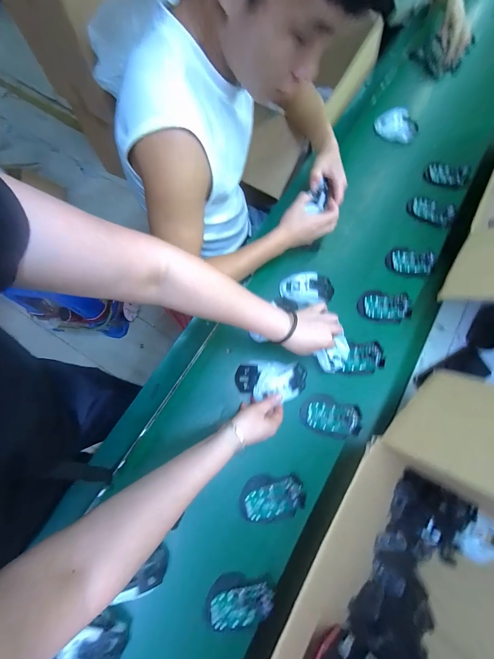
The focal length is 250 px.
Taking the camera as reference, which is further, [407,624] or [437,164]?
[437,164]

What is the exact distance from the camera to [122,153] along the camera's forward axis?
37.2cm

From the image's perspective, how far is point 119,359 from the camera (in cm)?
123.6

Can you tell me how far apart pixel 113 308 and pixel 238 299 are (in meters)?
1.00

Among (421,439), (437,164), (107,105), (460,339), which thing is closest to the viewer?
(421,439)

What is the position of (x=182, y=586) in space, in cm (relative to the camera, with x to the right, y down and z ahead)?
(-10.4, 41.8, 40.4)

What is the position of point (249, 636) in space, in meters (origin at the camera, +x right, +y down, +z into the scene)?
(0.004, 0.486, 0.394)

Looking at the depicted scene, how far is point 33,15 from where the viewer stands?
863 mm

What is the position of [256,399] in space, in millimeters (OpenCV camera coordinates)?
(17, 126, 449)

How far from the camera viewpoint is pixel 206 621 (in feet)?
1.30

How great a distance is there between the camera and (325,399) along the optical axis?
50.1cm

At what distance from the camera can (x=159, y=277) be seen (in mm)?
280

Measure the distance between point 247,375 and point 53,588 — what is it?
35.0 cm

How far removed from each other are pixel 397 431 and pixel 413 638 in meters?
0.29

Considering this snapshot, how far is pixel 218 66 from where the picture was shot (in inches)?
13.11

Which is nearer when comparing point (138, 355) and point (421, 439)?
point (421, 439)

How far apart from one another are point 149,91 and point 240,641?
82.4 cm

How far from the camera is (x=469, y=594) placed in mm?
387

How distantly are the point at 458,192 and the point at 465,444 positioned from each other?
2.140 feet

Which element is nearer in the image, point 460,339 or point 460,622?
point 460,622

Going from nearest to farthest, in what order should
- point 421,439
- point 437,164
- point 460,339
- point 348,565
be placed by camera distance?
1. point 421,439
2. point 348,565
3. point 460,339
4. point 437,164

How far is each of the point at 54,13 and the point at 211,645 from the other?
5.538 ft

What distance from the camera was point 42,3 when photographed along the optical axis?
2.660ft
